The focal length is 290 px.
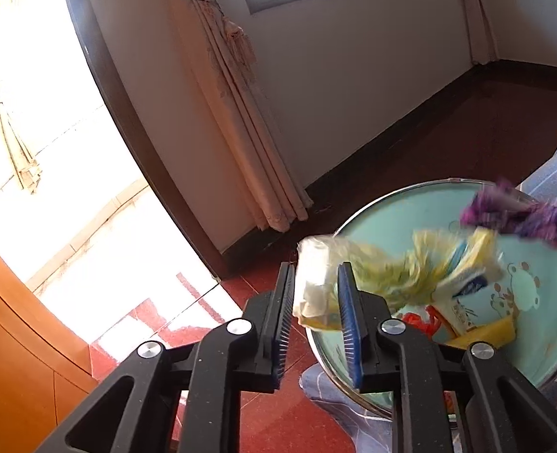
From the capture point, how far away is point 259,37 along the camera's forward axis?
2.917 feet

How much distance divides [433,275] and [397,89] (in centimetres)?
156.2

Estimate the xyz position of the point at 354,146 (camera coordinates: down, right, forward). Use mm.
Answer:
(-382, 364, 1350)

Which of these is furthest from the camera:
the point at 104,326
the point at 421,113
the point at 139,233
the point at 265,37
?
the point at 139,233

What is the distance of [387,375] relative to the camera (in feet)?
0.212

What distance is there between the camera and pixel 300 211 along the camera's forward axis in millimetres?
1067

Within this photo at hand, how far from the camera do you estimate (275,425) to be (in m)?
0.674

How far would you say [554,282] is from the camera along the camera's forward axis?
0.531ft

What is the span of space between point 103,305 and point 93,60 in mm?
1273

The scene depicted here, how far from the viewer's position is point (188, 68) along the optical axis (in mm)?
781

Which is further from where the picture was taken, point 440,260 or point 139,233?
point 139,233

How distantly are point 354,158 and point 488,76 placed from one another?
1705mm

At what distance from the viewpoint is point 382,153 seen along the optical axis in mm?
1451

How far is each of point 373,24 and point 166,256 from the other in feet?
5.233

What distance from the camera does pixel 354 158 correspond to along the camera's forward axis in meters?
1.355

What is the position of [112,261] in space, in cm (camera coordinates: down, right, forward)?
(24.9, -110.4, 172.4)

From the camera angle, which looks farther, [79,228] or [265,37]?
[79,228]

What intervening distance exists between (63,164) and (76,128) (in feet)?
0.976

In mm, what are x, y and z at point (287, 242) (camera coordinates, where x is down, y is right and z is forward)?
(68, 38, 1216)

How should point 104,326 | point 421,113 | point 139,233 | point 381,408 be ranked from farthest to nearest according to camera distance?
point 139,233
point 421,113
point 104,326
point 381,408

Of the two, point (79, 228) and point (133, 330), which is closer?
point (133, 330)

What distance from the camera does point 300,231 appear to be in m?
1.241

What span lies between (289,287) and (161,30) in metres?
0.911
